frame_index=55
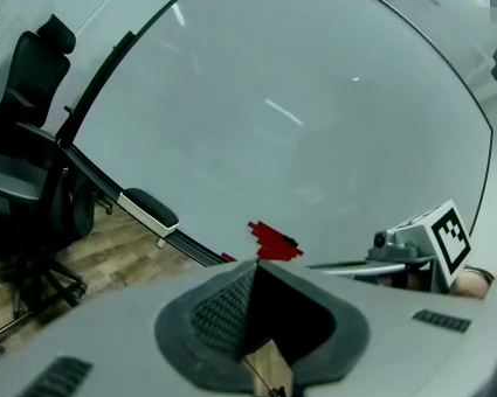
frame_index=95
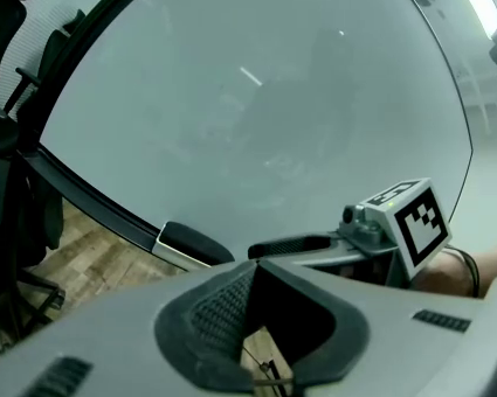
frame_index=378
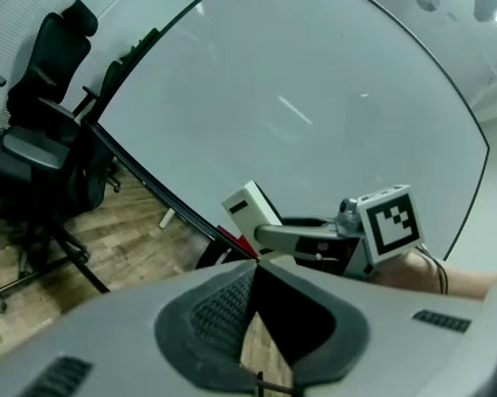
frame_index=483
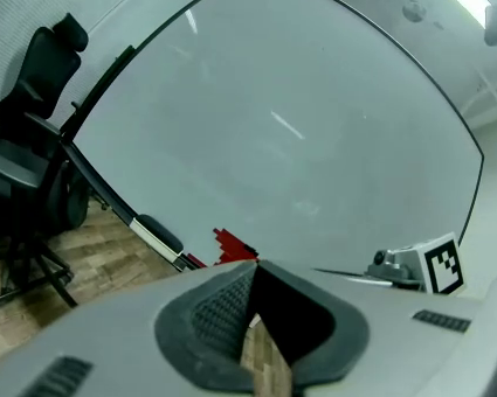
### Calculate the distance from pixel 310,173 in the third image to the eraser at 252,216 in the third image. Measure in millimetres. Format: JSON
{"value_mm": 211}

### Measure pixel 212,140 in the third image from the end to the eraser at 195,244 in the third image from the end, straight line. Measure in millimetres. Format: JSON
{"value_mm": 132}

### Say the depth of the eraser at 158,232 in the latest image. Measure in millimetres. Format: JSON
{"value_mm": 314}

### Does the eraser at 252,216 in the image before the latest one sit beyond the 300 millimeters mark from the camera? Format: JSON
{"value": false}

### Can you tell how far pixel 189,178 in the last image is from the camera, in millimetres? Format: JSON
{"value_mm": 338}

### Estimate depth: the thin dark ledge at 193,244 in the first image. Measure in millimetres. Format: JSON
{"value_mm": 313}

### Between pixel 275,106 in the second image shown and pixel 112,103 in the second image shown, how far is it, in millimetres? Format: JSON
{"value_mm": 209}

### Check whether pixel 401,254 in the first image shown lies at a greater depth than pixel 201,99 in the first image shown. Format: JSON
{"value": false}

